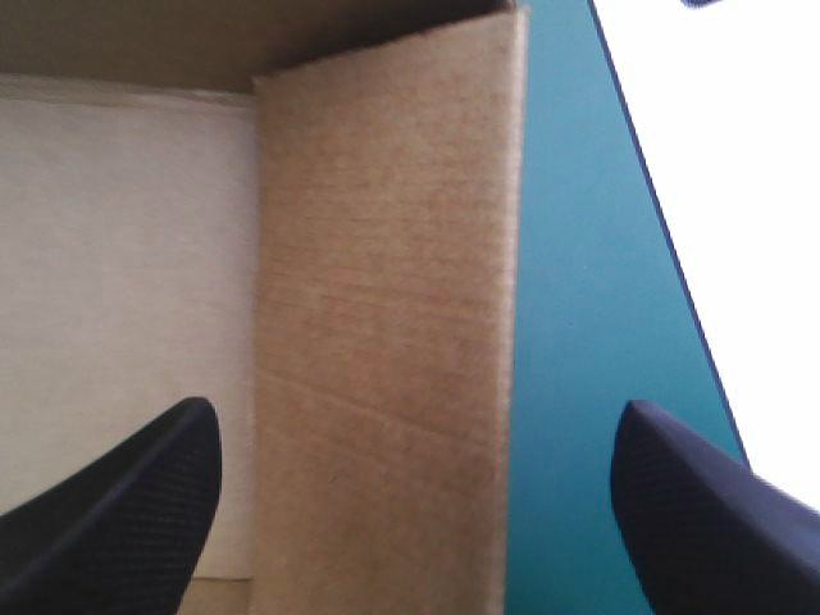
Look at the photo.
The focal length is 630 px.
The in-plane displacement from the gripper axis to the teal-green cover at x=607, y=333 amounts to 7.3 centimetres right and 3.1 centimetres down.
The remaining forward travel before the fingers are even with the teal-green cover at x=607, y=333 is 11.3 centimetres.
